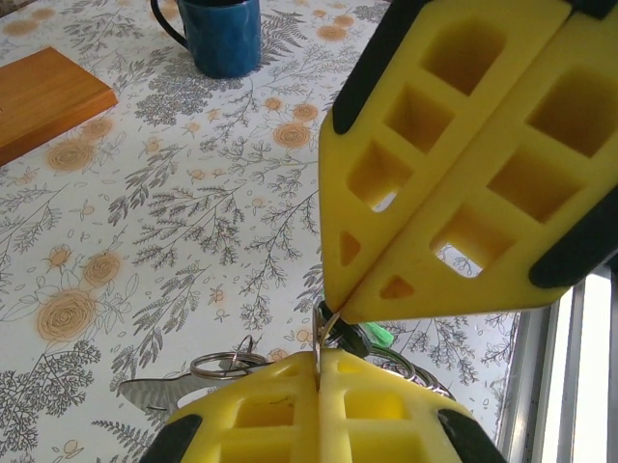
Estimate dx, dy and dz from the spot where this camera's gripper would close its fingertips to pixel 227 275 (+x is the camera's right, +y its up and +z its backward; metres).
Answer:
(-0.070, 0.000, -0.208)

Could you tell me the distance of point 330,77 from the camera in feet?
1.512

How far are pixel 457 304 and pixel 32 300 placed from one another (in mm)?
324

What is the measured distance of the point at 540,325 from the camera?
0.294 m

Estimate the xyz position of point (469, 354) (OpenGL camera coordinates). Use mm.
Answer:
(116, -90, -276)

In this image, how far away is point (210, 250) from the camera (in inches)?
12.37

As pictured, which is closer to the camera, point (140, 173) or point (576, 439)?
point (576, 439)

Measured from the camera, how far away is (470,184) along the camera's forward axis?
6.0 centimetres

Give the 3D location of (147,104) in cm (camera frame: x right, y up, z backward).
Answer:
(-18.3, 14.2, -41.5)

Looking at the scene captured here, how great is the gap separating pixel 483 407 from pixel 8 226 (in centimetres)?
40.1

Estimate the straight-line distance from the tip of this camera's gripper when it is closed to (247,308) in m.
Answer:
0.202

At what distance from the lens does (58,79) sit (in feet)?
1.324

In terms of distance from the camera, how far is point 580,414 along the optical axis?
0.258 meters

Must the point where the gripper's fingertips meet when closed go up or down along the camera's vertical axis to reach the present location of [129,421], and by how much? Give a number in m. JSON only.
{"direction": "down", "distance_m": 0.087}

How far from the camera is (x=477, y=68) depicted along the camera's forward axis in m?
0.063

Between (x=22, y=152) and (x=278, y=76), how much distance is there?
28.2 cm

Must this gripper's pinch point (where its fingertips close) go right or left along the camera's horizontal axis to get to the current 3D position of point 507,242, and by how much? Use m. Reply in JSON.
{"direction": "right", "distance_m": 0.029}

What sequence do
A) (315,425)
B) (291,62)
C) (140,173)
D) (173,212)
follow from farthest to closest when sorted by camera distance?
(291,62) > (140,173) > (173,212) > (315,425)

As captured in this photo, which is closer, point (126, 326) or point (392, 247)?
point (392, 247)

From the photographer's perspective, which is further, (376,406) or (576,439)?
(576,439)

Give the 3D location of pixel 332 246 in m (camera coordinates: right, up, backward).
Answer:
(0.004, -0.003, -0.073)

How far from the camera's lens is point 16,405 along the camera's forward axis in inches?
9.50

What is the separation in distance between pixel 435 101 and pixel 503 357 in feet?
0.892

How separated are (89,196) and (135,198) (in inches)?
1.66

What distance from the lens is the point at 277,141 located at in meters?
0.392

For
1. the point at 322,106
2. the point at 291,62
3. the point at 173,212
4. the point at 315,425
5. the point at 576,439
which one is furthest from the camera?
the point at 291,62

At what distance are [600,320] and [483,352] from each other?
0.352 ft
